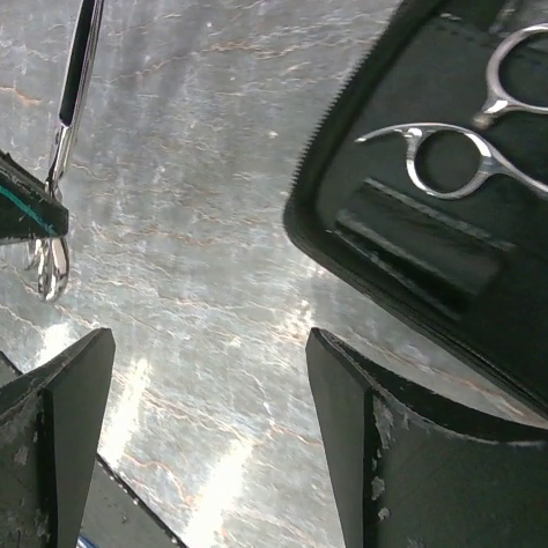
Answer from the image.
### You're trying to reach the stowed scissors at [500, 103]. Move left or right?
To bring the tool in line with the stowed scissors at [500, 103], nudge it right.

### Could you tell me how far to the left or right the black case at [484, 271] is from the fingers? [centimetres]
To be in line with the black case at [484, 271], the fingertips should slide 8.9 cm right.

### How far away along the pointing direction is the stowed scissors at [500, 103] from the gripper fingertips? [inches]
Ignoring sideways offset, the stowed scissors at [500, 103] is ahead of the fingertips along the approach axis by 1.9 in.

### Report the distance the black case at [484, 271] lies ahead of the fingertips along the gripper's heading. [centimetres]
Looking down the gripper's axis, the fingertips are behind the black case at [484, 271] by 1.4 cm.

